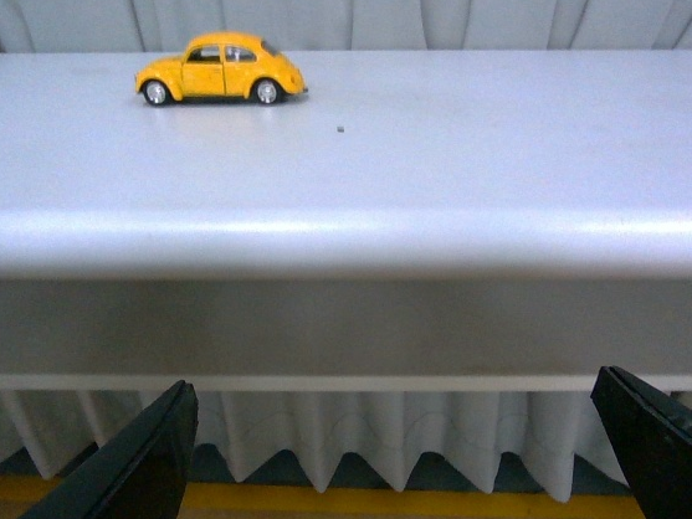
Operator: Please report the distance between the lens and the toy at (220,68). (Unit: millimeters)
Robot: 376
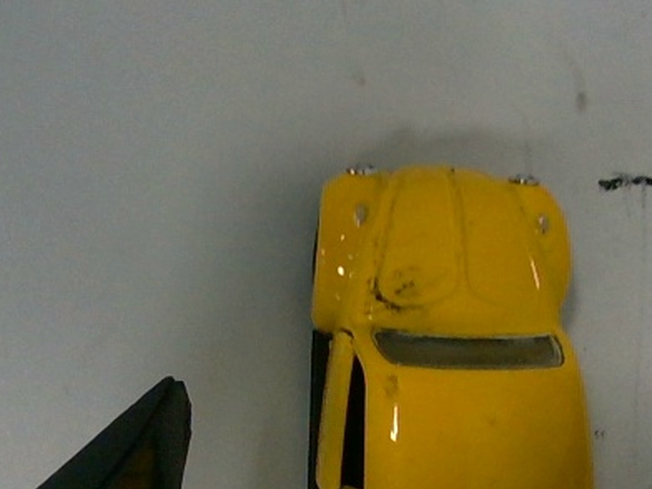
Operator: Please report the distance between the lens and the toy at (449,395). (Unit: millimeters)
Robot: 95
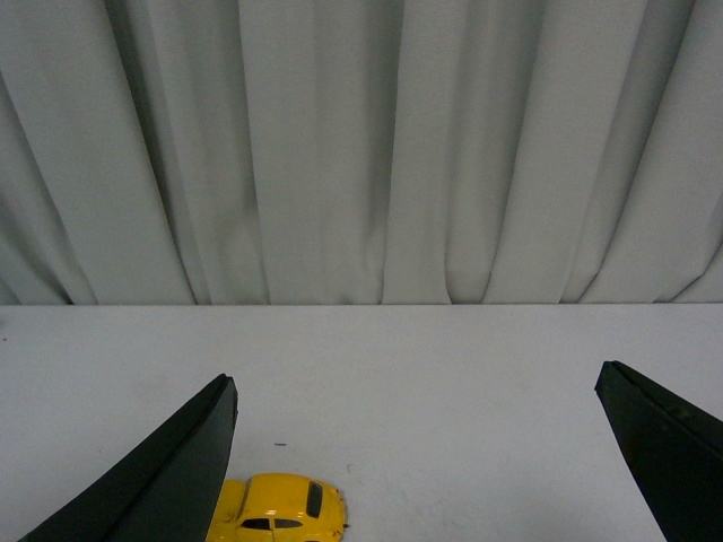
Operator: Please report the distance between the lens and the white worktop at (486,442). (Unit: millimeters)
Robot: 392
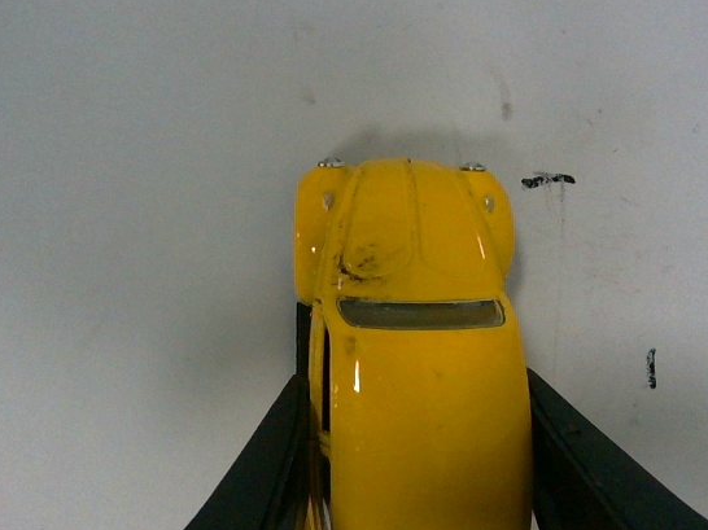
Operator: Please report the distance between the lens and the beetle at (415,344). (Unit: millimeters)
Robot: 83
